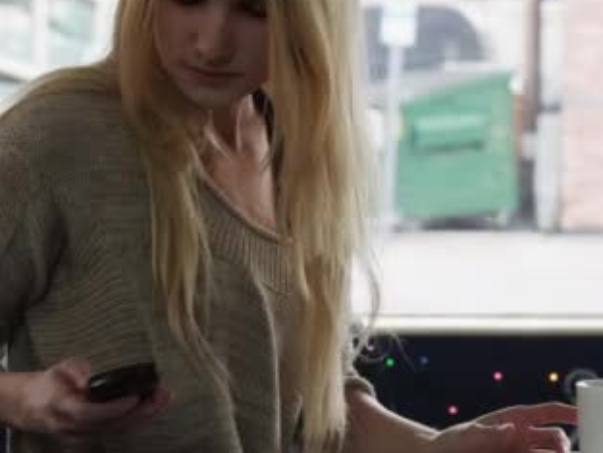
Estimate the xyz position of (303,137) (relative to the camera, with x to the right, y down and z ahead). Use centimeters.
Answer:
(0, -9, 170)

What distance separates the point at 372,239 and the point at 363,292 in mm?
1562

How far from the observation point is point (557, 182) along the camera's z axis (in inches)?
134

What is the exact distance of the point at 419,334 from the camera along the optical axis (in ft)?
10.9

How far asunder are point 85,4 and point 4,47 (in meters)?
0.20

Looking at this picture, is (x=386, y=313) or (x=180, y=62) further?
(x=386, y=313)

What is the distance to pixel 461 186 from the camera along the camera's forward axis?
11.2ft

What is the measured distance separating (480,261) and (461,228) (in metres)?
0.08

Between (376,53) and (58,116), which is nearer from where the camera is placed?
(58,116)

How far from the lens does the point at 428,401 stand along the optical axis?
10.8ft

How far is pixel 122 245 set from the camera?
156 cm

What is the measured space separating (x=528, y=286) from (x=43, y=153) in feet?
6.49

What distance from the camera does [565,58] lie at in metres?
3.40

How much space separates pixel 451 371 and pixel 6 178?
1.91 meters

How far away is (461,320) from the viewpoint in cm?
335

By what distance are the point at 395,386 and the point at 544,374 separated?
298 mm

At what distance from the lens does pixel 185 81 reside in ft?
5.18

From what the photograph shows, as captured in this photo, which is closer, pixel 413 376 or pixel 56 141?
pixel 56 141

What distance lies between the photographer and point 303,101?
1661 millimetres

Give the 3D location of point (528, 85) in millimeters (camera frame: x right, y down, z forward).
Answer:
(473, -292, 3405)

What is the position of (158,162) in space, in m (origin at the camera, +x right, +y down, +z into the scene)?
(-0.14, -0.06, 1.57)
